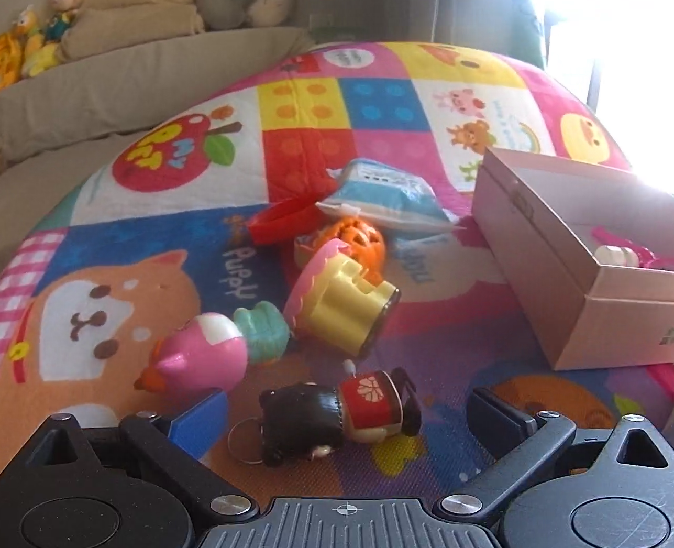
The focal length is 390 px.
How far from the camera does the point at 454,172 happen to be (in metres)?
0.425

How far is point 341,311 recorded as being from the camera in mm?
180

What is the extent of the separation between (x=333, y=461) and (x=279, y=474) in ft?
0.077

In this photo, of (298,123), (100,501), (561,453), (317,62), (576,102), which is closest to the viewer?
(100,501)

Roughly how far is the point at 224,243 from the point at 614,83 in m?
2.867

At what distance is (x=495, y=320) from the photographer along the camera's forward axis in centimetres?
22.4

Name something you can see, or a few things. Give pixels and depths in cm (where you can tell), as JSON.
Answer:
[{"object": "blue tissue pack", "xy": [386, 197], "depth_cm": 25.9}, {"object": "yellow cupcake toy", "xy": [344, 302], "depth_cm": 18.0}, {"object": "pink pig toy", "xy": [203, 354], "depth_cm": 15.0}, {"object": "orange pumpkin", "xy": [360, 236]}, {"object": "pink box", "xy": [659, 328], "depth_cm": 16.8}, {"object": "red lid", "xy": [287, 218], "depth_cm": 27.6}]

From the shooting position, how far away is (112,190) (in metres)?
0.336

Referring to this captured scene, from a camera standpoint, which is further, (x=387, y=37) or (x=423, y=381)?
(x=387, y=37)

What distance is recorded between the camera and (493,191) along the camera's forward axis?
0.289 meters

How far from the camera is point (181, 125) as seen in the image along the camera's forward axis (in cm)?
39.5

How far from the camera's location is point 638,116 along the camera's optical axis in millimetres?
1804

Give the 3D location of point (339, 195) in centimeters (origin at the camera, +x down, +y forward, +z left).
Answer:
(-5.1, 25.2, -0.1)

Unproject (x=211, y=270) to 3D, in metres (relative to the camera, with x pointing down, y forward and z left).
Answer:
(-0.003, 0.268, 0.088)

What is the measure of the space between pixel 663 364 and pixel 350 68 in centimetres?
47.7

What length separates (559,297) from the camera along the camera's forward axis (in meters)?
0.187

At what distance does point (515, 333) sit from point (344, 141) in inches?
11.01

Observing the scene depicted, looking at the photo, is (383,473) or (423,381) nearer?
(383,473)
